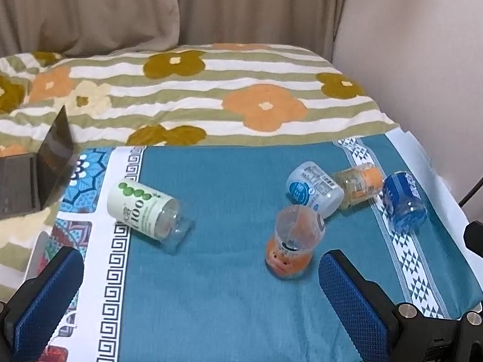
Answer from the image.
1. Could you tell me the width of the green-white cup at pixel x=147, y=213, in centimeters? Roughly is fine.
Around 6 cm across.
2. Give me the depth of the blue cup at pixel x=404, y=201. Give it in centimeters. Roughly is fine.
It's about 35 cm away.
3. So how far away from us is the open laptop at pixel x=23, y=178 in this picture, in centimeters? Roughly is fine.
I'd say 73 cm.
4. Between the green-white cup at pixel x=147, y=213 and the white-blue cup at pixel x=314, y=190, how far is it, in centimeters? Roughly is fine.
Around 23 cm, point to point.
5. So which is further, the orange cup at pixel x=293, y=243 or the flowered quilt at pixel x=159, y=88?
The flowered quilt is the more distant one.
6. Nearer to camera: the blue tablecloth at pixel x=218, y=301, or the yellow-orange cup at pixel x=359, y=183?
The blue tablecloth is nearer.
